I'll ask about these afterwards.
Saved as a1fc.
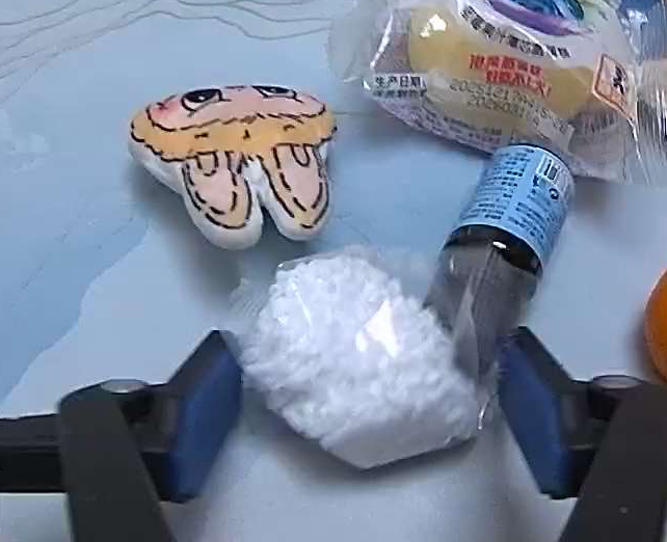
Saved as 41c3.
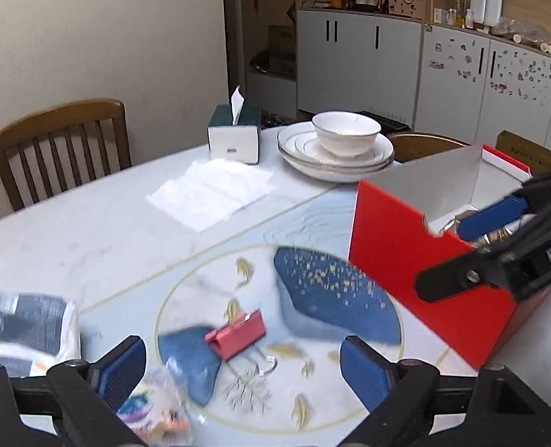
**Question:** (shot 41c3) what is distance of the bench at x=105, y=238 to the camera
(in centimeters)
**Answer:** About 48.8 centimeters from the camera.

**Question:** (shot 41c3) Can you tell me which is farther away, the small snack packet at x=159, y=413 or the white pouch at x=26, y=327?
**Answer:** The white pouch is further.

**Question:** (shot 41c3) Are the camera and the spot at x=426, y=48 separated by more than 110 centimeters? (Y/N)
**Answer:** Y

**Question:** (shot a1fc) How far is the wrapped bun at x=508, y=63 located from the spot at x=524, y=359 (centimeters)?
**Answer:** I get 9.6 centimeters.

